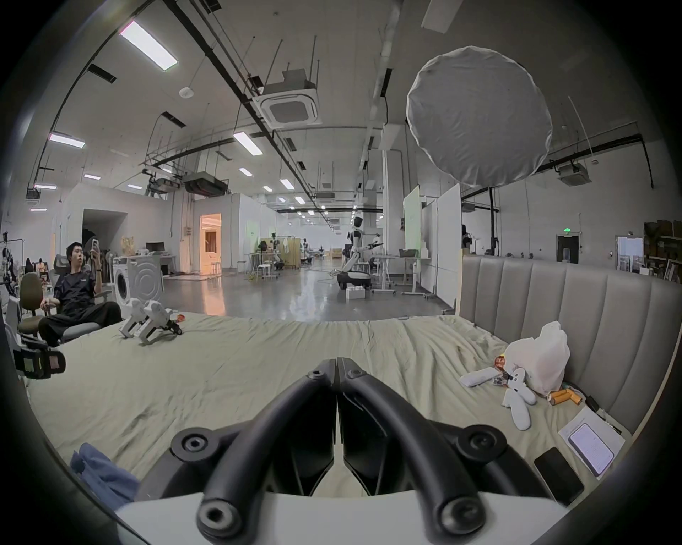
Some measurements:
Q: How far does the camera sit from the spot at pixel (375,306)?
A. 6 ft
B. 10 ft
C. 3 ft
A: B
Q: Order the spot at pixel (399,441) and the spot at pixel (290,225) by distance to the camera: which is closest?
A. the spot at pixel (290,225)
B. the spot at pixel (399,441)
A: B
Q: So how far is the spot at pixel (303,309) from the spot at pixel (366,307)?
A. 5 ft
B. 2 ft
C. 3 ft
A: C
